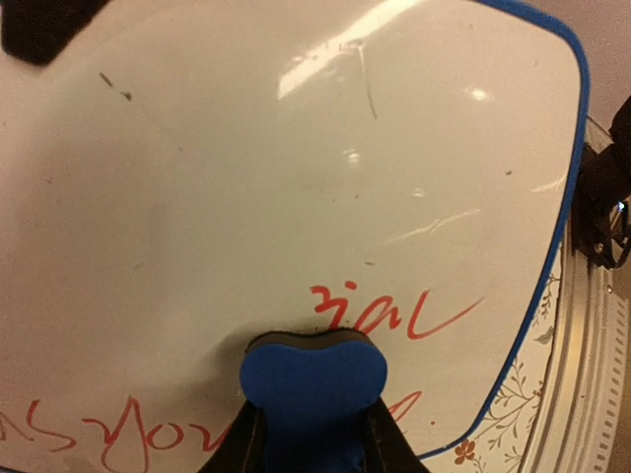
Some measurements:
Check whether the distance from the camera to the blue eraser block located at <314, 379> exceeds 2in. Reply YES or NO.
YES

Check whether the distance from the camera to the point at <476, 44> exceeds 1.5in. Reply YES or NO.
YES

Check whether the distance from the camera to the point at <357, 322> exceeds 2.1in. Reply YES or NO.
YES

Check whether the distance from the camera to the point at <275, 175> exceeds 2.2in. Reply YES or NO.
YES

Check whether the distance from the camera to the point at <575, 306> exceeds 20in. Reply YES or NO.
NO

Check whether the distance from the camera to the point at <20, 190> exceeds 1.3in. Reply YES or NO.
YES

Along the viewing direction, how far away is the point at <190, 452>, in inches? Leave out the unit.
4.4

Camera distance of the point at <549, 405>, in inches? Leave out the unit.
7.8

